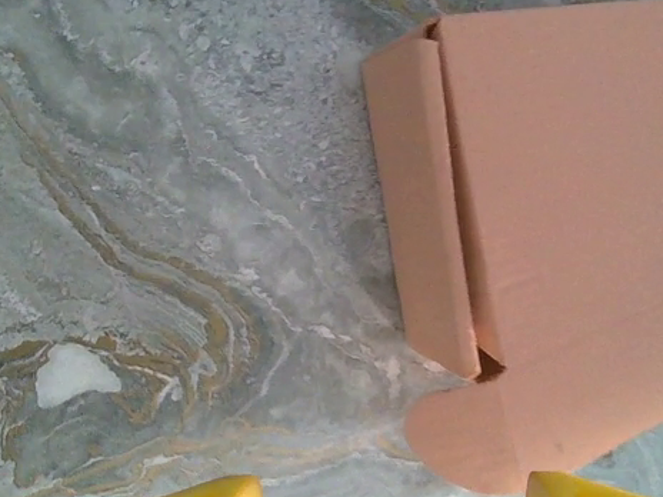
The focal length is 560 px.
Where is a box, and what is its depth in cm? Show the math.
Location: (592, 222)
Endpoints: (557, 9), (605, 452)
Size in pixels = √((605 − 557)² + (452 − 9)²) = 446 px
Physical size ≈ 14.1 cm
Depth = focal length × physical size / size in pixels = 560 × 14.1 / 446 = 17.7 cm
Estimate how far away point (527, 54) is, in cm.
16.4
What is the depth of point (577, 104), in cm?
17.4
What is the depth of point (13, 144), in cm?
14.3
